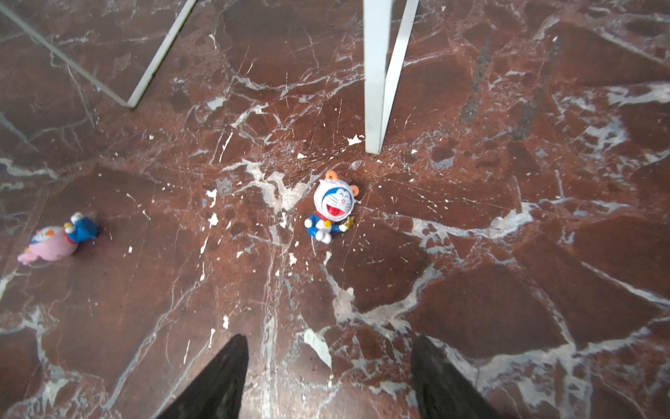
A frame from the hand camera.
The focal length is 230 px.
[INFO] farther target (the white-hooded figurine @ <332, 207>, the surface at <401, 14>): the surface at <401, 14>
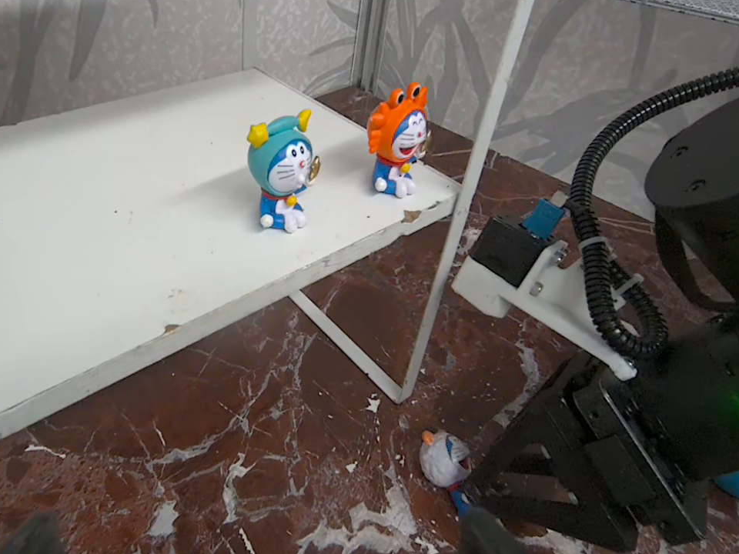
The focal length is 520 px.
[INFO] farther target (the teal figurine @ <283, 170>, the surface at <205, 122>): the surface at <205, 122>
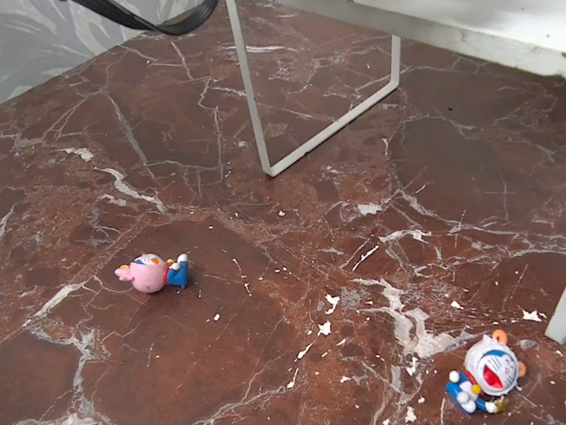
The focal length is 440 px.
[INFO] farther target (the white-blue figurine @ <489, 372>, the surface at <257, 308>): the surface at <257, 308>
